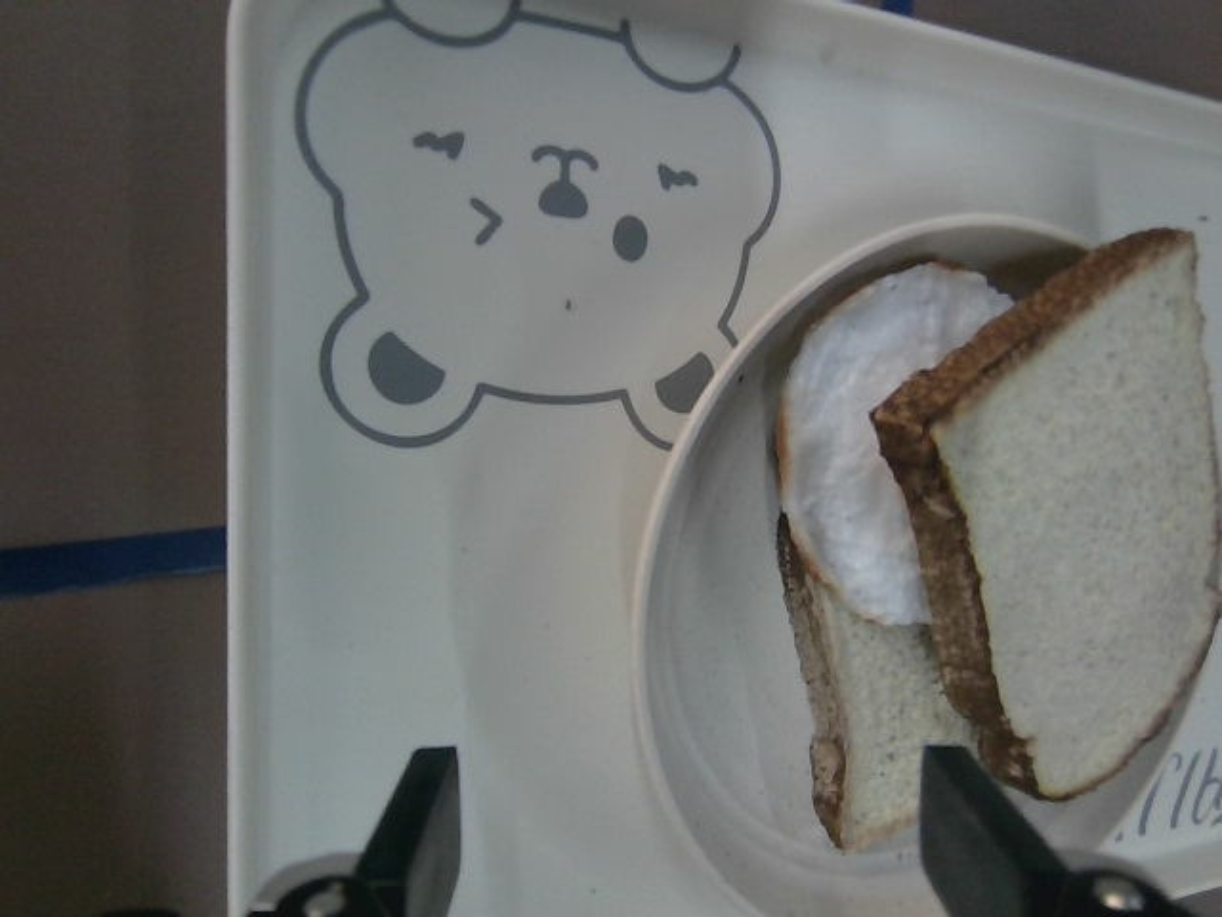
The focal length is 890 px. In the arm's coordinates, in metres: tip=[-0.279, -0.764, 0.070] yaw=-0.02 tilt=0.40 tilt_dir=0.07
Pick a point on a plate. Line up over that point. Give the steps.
Plate: at (722, 715)
Where the gripper would land: (568, 677)
Gap right in the picture ≈ 0.042 m
Gap up in the picture ≈ -0.017 m
Picture right, in the arm's axes = (cos(yaw), sin(yaw)) = (cos(-0.02), sin(-0.02)) = (1.000, -0.020)
Picture up, in the arm's axes = (-sin(yaw), cos(yaw)) = (0.020, 1.000)
Move = gap right * picture right + gap up * picture up = 0.042 * (1.000, -0.020) + (-0.017) * (0.020, 1.000) = (0.042, -0.018) m
Goal = tip + move = (-0.279, -0.764) + (0.042, -0.018) = (-0.237, -0.782) m
Distance to move = sqrt(0.042^2 + (-0.018)^2) = 0.046 m
Already lined up (within 0.02 m)? 0.046 >= 0.02, so no
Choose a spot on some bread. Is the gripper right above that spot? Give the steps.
Bread: at (1051, 457)
Where the gripper would land: (568, 677)
Gap right in the picture ≈ 0.107 m
Gap up in the picture ≈ 0.052 m
Picture right, in the arm's axes = (cos(yaw), sin(yaw)) = (cos(-0.02), sin(-0.02)) = (1.000, -0.020)
Picture up, in the arm's axes = (-sin(yaw), cos(yaw)) = (0.020, 1.000)
Move = gap right * picture right + gap up * picture up = 0.107 * (1.000, -0.020) + 0.052 * (0.020, 1.000) = (0.108, 0.050) m
Goal = tip + move = (-0.279, -0.764) + (0.108, 0.050) = (-0.171, -0.714) m
Distance to move = sqrt(0.108^2 + 0.050^2) = 0.119 m
Lined up (within 0.02 m)? 0.119 >= 0.02, so no
